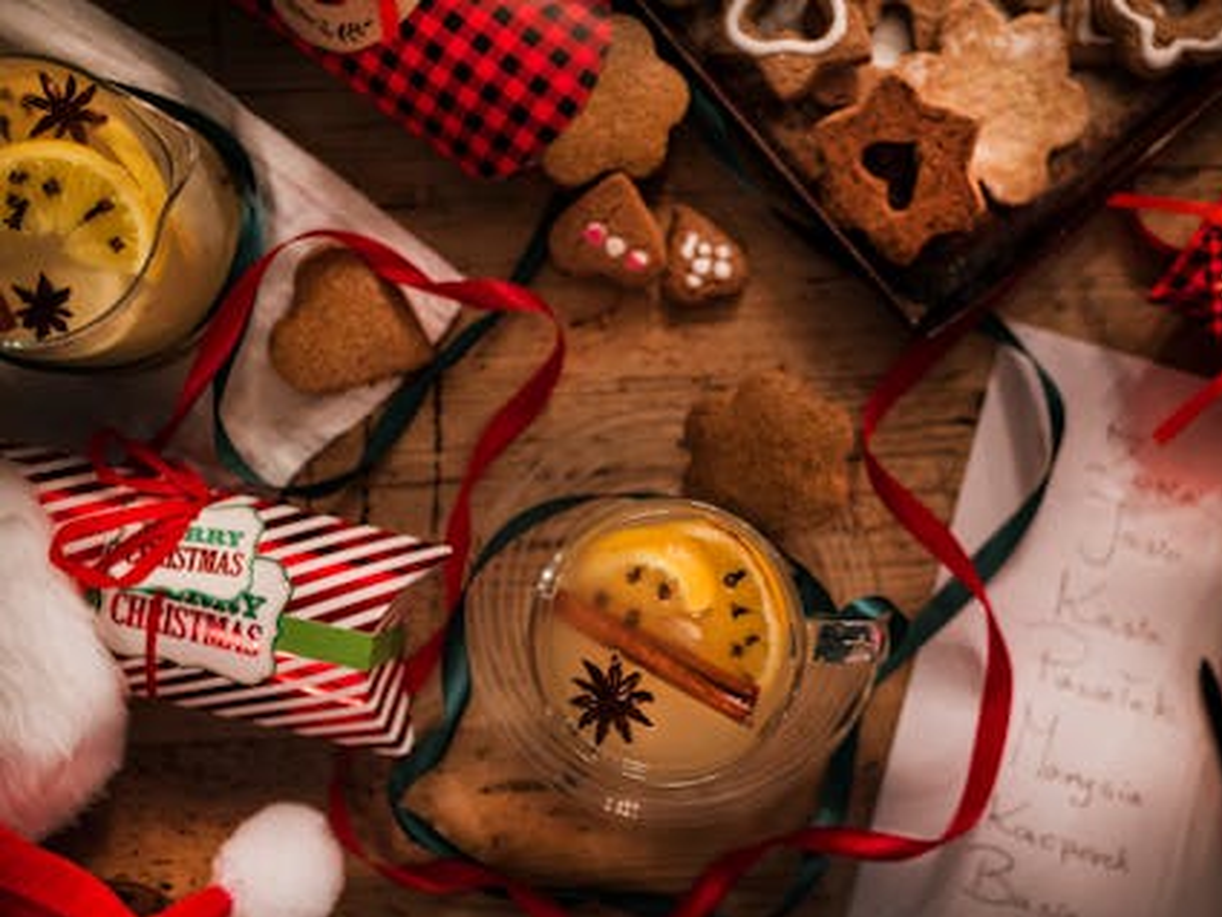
**Question:** Give me the range from the camera to the gingerbread cookie @ (x=912, y=171). Measure in meters.
**Answer:** 0.687

**Question:** i need the depth for the cinnamon stick in drink
Measure in meters.
**Answer:** 0.658

**Question:** What depth would a depth sensor at the camera report for the clear glass mug @ (x=667, y=664)? Measure in meters.
**Answer:** 0.657

